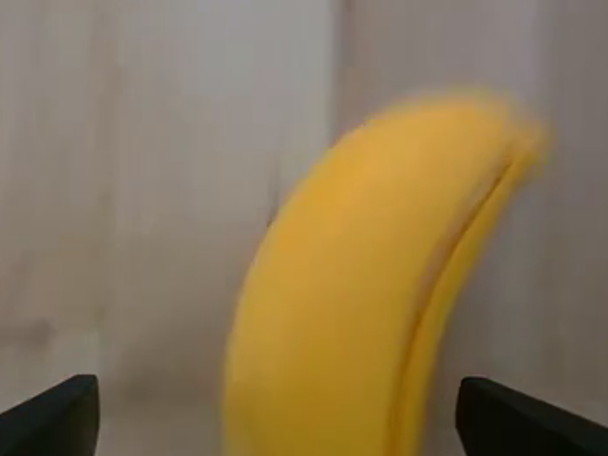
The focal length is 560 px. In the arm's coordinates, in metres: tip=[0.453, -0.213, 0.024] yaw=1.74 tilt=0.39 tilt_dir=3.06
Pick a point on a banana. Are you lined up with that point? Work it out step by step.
Banana: at (366, 332)
Going straight down, the gripper lands at: (281, 399)
Error right in the picture ≈ 0.016 m
Error up in the picture ≈ 0.014 m
Picture right, in the arm's axes = (cos(yaw), sin(yaw)) = (cos(1.74), sin(1.74)) = (-0.168, 0.986)
Picture up, in the arm's axes = (-sin(yaw), cos(yaw)) = (-0.986, -0.168)
Move = error right × picture right + error up × picture up = 0.016 × (-0.168, 0.986) + 0.014 × (-0.986, -0.168) = (-0.016, 0.013) m
Goal = tip + move = (0.453, -0.213) + (-0.016, 0.013) = (0.437, -0.200) m
Distance to move = √((-0.016)² + 0.013²) = 0.021 m
Lined up (within 0.02 m)? 0.021 ≥ 0.02, so no
